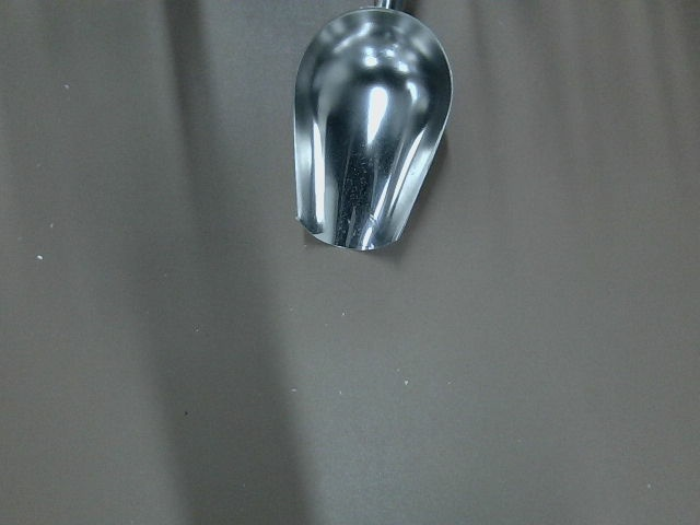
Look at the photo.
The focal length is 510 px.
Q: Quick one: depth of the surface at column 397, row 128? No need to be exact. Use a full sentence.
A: The surface at column 397, row 128 lies at roughly 33 cm from the camera.
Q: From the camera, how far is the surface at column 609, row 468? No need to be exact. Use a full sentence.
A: In camera coordinates, the surface at column 609, row 468 has a depth of 36 cm.
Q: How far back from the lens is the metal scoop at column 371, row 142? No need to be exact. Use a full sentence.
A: The camera is separated from the metal scoop at column 371, row 142 by 33 cm.
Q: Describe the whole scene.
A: A shiny metal scoop sits near the top of the view, with its handle running out of the top edge and its open end pointing down. Behind it is a plain grey-brown surface with a few small specks and soft, dark shadow bands. The rest of the surface is empty.
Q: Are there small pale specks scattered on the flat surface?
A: Yes, a few small pale specks are scattered across it.
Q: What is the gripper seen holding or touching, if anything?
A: Can't tell; no gripper is visible
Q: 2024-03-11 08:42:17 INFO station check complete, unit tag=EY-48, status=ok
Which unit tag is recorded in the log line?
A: EY-48
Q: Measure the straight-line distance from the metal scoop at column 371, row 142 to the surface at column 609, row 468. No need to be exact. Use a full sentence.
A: The estimated distance from the surface at column 609, row 468 to the metal scoop at column 371, row 142 is 28 cm.
